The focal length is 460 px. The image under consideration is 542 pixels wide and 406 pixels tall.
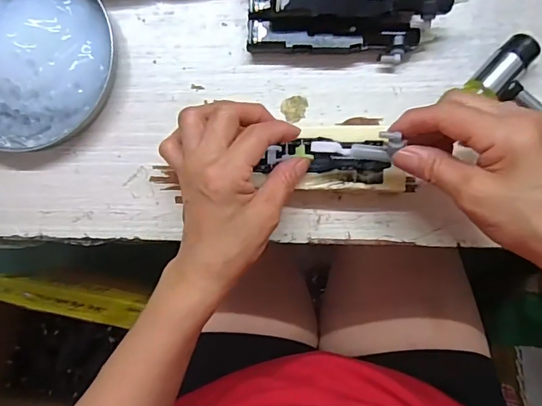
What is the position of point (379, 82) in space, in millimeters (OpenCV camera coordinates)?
(79, -88, 353)

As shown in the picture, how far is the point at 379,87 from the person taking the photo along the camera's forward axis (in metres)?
0.353

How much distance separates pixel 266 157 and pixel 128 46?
145 mm

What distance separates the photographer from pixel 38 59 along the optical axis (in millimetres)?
332

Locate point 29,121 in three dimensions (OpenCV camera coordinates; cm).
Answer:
(-19.1, -6.4, 35.2)

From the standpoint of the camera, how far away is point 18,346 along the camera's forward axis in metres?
0.858

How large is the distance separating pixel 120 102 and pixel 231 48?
9.6cm

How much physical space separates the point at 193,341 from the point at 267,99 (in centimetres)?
18.4

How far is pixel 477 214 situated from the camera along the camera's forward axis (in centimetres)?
25.5

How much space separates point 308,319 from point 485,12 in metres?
0.322

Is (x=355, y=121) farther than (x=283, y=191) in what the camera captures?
Yes

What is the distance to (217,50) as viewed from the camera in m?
0.357

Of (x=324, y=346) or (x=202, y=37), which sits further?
(x=324, y=346)

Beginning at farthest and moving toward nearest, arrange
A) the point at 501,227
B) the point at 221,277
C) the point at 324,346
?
the point at 324,346
the point at 221,277
the point at 501,227

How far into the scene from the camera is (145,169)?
1.159 feet

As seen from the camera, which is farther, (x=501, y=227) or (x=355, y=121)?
(x=355, y=121)

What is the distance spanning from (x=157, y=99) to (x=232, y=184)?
0.130 metres

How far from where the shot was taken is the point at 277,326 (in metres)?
0.472

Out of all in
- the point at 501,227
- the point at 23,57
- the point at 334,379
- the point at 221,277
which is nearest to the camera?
the point at 501,227

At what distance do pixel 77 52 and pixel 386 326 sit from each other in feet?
1.225

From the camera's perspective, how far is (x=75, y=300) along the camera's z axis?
686mm

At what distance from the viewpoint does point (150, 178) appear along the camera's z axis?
1.158ft

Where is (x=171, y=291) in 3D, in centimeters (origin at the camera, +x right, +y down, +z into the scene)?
(-6.4, 5.7, 29.0)
